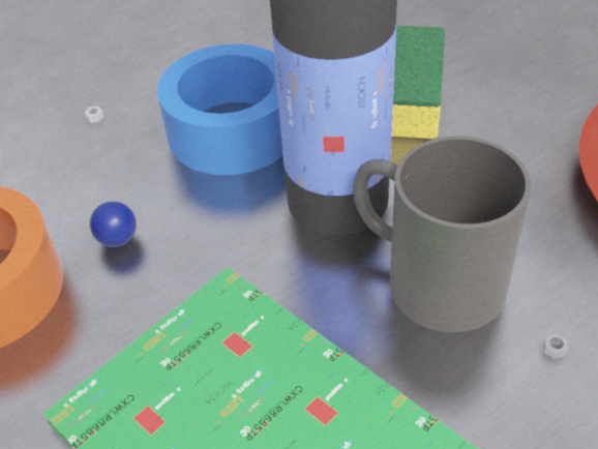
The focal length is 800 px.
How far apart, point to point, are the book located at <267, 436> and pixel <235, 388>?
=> Roughly 38 millimetres in a straight line.
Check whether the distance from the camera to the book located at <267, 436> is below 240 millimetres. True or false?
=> false
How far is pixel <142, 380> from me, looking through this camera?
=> Depth: 485 millimetres.
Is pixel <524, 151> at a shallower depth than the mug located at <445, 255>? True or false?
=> false
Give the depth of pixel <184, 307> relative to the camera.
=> Estimated at 522 millimetres.
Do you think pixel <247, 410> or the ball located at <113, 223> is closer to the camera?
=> Pixel <247, 410> sits closer.
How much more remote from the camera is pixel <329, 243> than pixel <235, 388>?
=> Depth difference is 91 millimetres.
